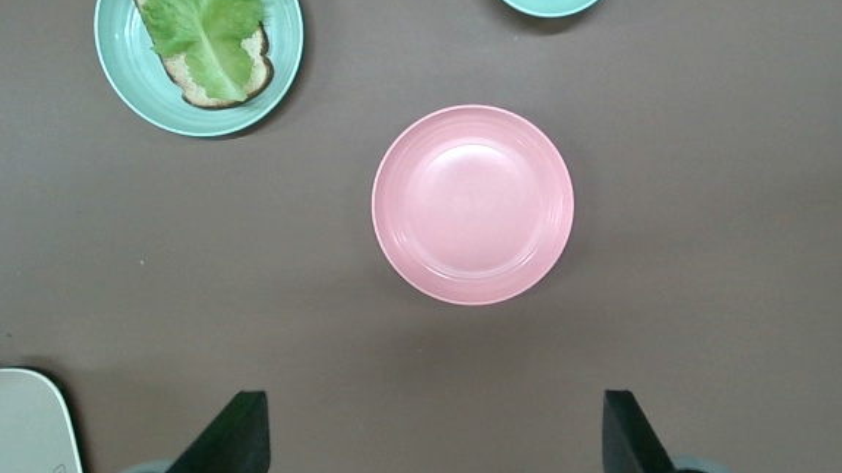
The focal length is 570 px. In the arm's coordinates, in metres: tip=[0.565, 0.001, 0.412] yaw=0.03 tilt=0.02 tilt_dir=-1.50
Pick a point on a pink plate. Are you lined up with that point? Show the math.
Pink plate: at (473, 189)
Where the gripper would land: (463, 205)
Error right in the picture ≈ 0.011 m
Error up in the picture ≈ 0.017 m
Picture right, in the arm's axes = (cos(yaw), sin(yaw)) = (cos(0.03), sin(0.03)) = (1.000, 0.030)
Picture up, in the arm's axes = (-sin(yaw), cos(yaw)) = (-0.030, 1.000)
Move = error right × picture right + error up × picture up = 0.011 × (1.000, 0.030) + 0.017 × (-0.030, 1.000) = (0.010, 0.017) m
Goal = tip + move = (0.565, 0.001) + (0.010, 0.017) = (0.575, 0.018) m
Distance to move = √(0.010² + 0.017²) = 0.01972 m
Lined up (within 0.02 m)? 0.01972 < 0.02, so yes
